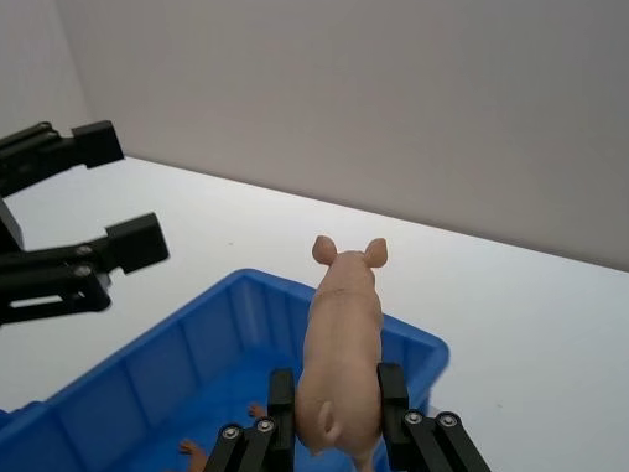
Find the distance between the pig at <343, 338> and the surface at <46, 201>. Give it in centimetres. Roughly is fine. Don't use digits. Sixty-eight centimetres
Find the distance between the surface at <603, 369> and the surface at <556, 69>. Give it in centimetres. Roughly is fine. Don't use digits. Twenty-five centimetres
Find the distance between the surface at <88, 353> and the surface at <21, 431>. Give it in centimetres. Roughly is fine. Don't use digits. Seventeen centimetres
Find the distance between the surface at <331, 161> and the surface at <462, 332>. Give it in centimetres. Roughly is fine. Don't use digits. Twenty-nine centimetres
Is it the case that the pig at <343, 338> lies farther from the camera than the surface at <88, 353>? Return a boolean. False
